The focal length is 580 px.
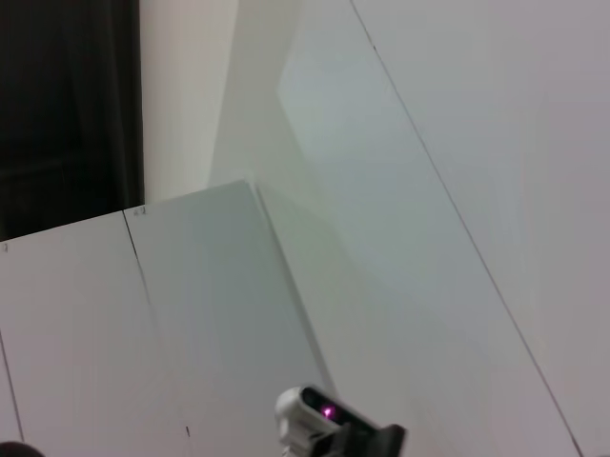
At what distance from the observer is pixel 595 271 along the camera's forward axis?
0.623m

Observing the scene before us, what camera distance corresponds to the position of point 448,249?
852mm

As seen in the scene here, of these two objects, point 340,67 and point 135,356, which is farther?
point 135,356

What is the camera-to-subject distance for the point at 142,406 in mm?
1474

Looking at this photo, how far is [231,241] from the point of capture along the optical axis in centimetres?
166.8

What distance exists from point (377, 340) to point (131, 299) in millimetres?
751

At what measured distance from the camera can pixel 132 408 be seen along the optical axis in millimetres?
1469

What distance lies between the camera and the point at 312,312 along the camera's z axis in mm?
1507

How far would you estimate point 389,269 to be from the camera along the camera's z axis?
1037 millimetres

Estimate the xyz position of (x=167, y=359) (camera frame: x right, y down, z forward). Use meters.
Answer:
(-0.379, 0.338, 1.524)

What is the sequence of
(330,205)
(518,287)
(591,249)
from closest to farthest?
(591,249), (518,287), (330,205)

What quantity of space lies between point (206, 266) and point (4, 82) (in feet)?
10.240

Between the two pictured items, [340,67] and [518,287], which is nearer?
[518,287]

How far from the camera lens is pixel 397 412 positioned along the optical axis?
1156 mm

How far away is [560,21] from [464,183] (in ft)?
0.819

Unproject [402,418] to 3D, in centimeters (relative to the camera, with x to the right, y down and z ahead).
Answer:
(18.0, 37.0, 114.3)

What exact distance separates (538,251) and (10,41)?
384.6cm

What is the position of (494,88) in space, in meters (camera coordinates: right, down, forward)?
(0.216, -0.170, 0.688)

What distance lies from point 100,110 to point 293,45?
3.456 meters

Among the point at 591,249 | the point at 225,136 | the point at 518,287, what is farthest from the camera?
the point at 225,136

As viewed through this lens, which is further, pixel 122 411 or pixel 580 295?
pixel 122 411

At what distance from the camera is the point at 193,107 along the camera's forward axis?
6.967 feet

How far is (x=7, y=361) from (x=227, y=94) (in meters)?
0.929
